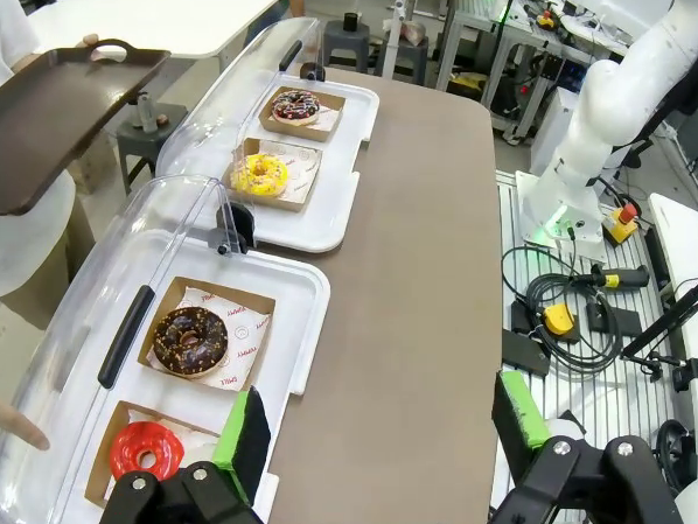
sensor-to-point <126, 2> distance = 128.0 centimeters
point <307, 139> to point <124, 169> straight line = 130.5 centimeters
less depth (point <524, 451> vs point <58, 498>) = point <524, 451>
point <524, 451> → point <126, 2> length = 184.4 centimeters
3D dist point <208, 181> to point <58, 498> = 33.8 centimeters
